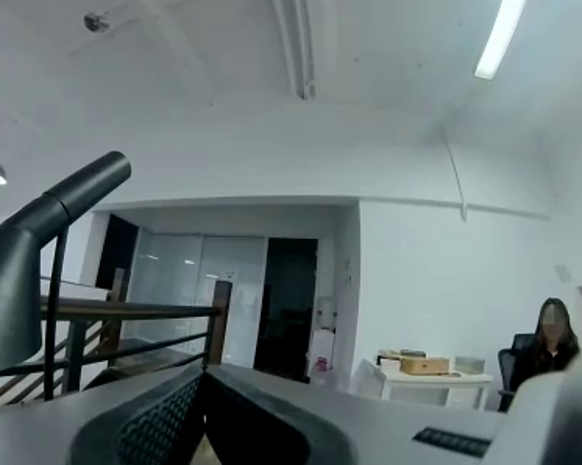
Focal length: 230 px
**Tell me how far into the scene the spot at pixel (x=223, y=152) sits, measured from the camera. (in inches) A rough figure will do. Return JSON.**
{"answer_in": 97}

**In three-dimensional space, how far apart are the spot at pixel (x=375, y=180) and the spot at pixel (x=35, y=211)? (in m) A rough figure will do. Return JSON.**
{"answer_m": 2.44}

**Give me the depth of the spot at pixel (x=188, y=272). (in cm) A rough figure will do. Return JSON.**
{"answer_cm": 398}

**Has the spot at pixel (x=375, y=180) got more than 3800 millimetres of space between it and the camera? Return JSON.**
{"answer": false}

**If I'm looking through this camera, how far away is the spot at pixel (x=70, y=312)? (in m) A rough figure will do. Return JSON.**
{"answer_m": 0.50}

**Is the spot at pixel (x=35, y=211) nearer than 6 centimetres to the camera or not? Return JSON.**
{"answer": false}

